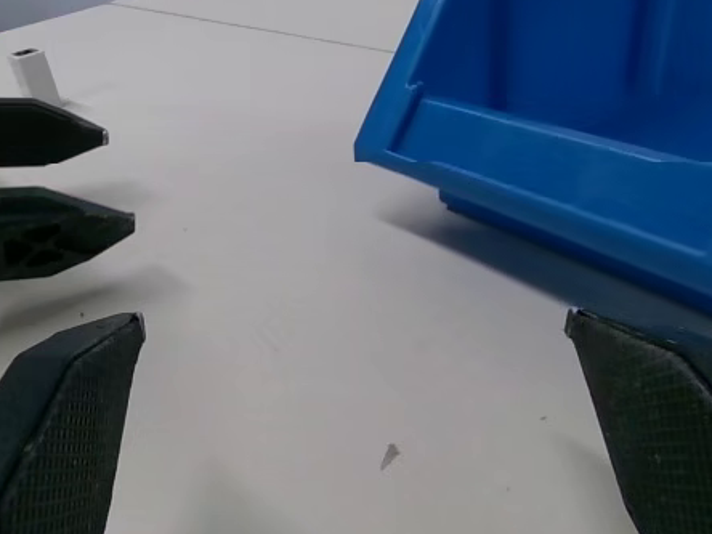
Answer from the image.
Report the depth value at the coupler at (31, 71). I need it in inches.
The coupler at (31, 71) sits about 14.1 inches away.
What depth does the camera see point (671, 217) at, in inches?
5.8 inches, roughly.
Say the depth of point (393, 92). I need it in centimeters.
19.4 centimeters.
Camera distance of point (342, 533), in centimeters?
12.7 centimeters or so.
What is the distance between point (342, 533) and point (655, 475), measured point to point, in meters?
My estimate is 0.067 meters.
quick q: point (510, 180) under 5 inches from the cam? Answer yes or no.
No
